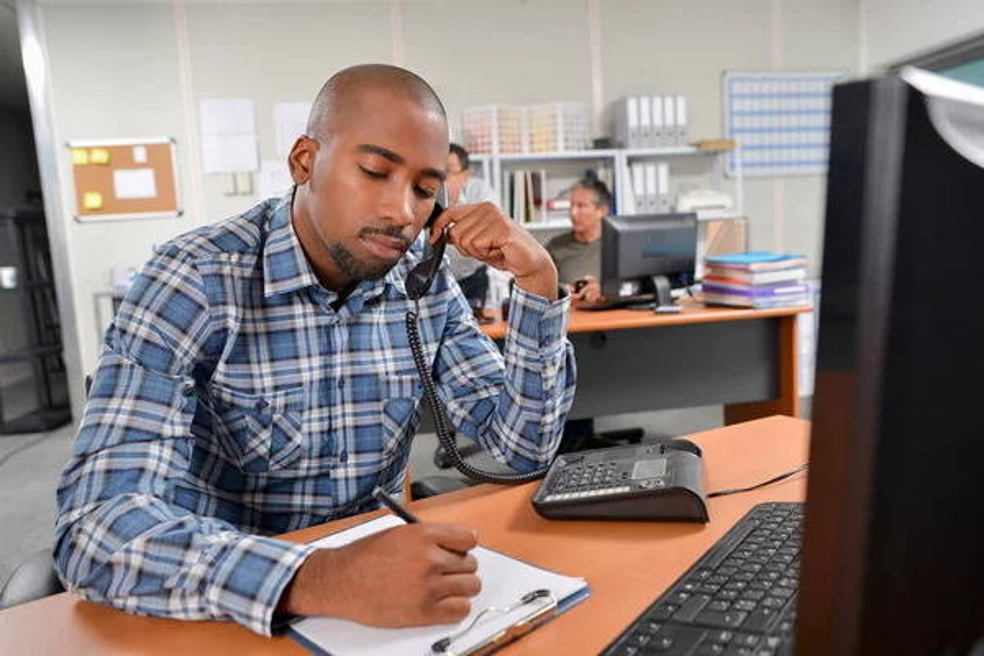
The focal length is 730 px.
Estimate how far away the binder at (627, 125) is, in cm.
460.5
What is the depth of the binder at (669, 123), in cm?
466.2
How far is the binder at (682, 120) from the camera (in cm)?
467.8
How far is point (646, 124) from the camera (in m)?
4.62
